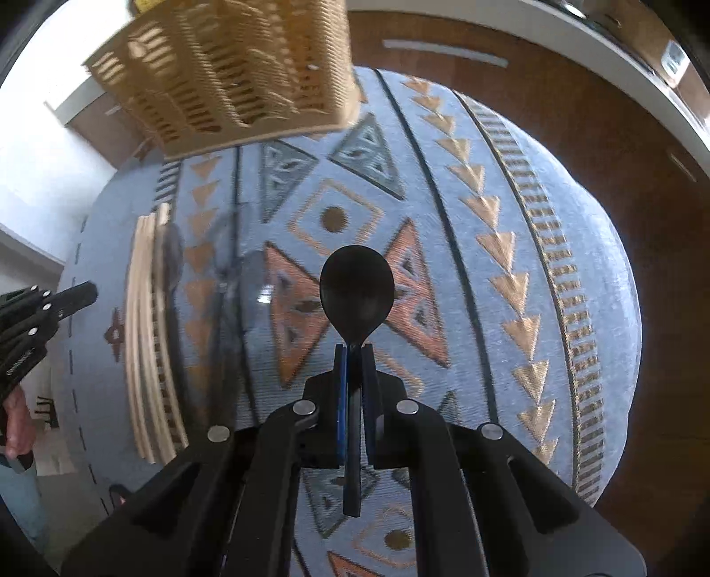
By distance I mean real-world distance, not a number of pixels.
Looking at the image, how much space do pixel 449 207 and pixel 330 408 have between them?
13.8cm

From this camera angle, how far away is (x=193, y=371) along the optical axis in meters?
0.146

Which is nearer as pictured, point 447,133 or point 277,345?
point 277,345

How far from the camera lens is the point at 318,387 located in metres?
0.090

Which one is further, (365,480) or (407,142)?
(407,142)

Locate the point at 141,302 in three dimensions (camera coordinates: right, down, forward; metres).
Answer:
(-0.161, 0.010, 0.160)

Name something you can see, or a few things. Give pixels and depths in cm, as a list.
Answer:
- blue patterned cloth (510, 266): 14.8 cm
- black spoon (357, 289): 12.5 cm

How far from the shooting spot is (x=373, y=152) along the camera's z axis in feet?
0.576

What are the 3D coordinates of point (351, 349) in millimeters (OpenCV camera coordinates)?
(-1, 27, 120)

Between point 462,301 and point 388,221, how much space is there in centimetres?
6.4

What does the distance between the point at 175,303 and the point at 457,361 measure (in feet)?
0.598

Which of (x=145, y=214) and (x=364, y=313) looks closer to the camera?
(x=364, y=313)

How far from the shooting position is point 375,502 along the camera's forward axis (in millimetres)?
120

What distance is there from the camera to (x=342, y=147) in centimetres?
17.9

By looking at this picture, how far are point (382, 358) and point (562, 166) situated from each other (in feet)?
0.725

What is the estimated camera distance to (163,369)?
147 mm

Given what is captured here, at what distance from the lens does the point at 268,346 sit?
147 mm

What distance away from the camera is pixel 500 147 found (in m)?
0.171
